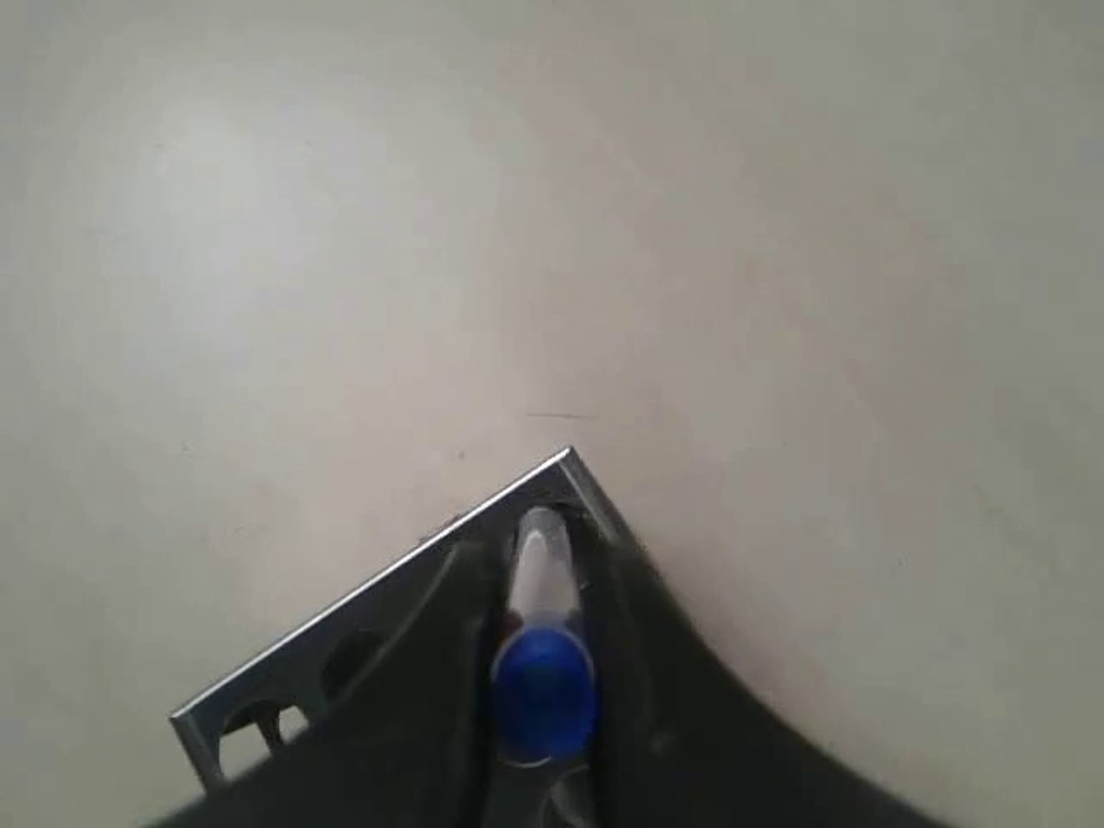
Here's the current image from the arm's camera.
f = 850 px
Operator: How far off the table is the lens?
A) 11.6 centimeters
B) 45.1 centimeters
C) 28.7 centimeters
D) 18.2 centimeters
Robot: C) 28.7 centimeters
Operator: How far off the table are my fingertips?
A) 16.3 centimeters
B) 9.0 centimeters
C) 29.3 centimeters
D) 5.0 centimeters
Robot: A) 16.3 centimeters
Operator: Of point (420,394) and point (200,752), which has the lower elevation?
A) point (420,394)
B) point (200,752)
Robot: A) point (420,394)
